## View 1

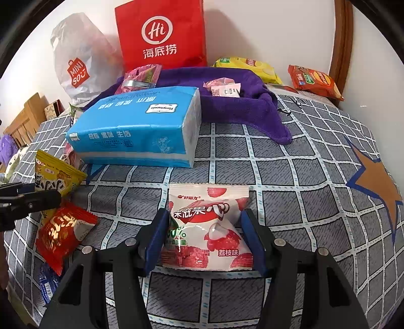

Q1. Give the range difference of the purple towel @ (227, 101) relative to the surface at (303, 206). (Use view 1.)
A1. Roughly 2.3in.

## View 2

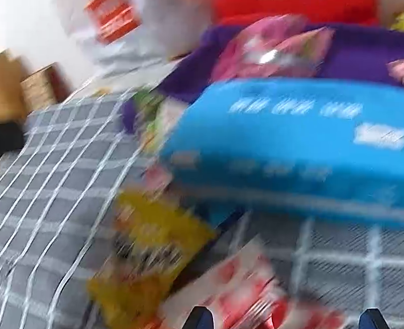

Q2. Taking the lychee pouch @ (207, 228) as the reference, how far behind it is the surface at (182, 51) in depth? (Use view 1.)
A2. Roughly 8.1in.

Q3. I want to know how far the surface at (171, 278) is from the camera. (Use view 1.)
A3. Roughly 3.4in.

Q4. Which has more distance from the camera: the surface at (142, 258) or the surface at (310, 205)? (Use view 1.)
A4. The surface at (310, 205).

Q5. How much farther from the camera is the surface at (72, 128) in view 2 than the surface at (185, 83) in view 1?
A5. 3.5in.

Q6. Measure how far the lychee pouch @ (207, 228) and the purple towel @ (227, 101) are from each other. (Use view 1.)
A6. Roughly 6.0in.

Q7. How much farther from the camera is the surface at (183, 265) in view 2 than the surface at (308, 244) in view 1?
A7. 2.9in.

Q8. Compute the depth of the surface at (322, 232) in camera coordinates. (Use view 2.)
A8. Roughly 6.9in.

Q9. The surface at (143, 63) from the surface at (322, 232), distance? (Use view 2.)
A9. Roughly 17.1in.

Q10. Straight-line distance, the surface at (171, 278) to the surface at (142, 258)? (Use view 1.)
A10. Roughly 1.4in.

